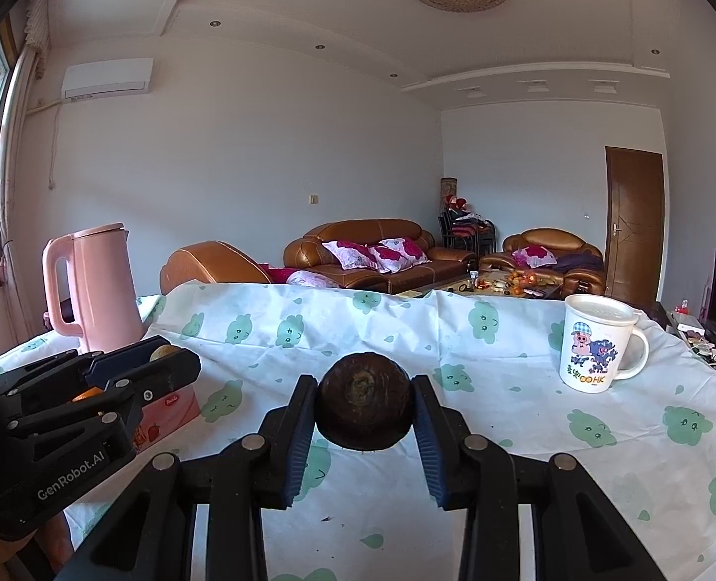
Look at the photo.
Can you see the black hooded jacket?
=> no
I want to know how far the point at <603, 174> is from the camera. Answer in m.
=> 2.83
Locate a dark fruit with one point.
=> <364, 400>
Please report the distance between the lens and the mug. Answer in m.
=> 0.25
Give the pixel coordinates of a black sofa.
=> no black sofa in view
